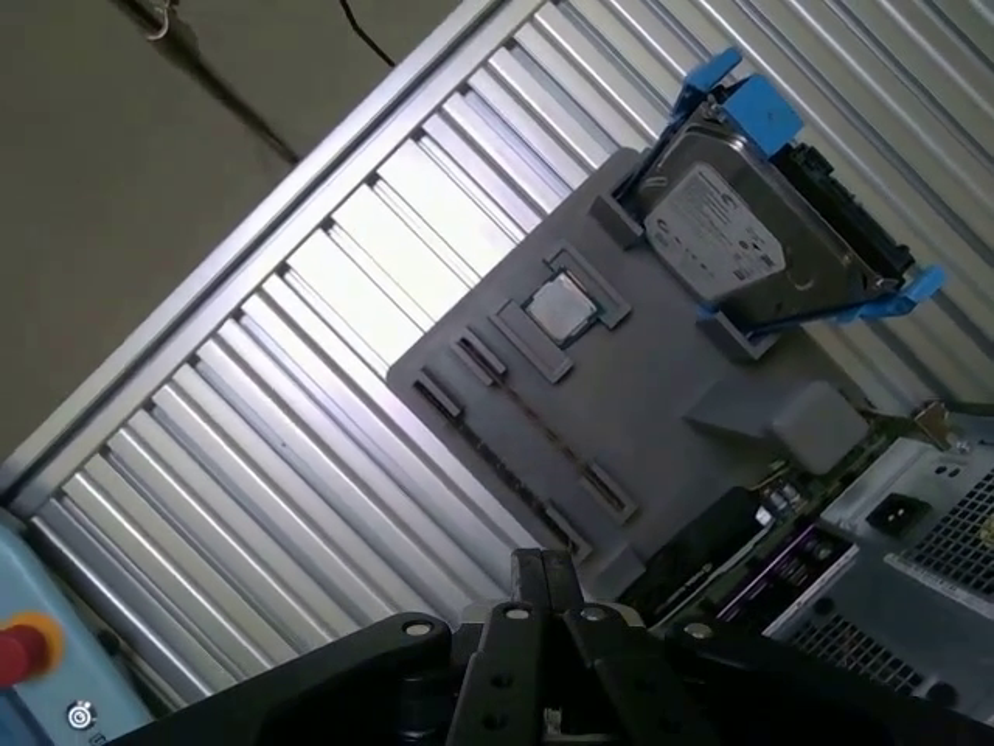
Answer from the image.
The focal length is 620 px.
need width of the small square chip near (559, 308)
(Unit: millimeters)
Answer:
34 millimeters
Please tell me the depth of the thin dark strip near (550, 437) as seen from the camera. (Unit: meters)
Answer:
0.371 meters
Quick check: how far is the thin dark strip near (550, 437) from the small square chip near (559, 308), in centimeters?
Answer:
7.7 centimeters
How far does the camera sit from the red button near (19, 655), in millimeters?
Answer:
326 millimeters
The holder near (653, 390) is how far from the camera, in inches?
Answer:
14.6 inches
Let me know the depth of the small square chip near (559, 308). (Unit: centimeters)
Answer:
36.2 centimeters
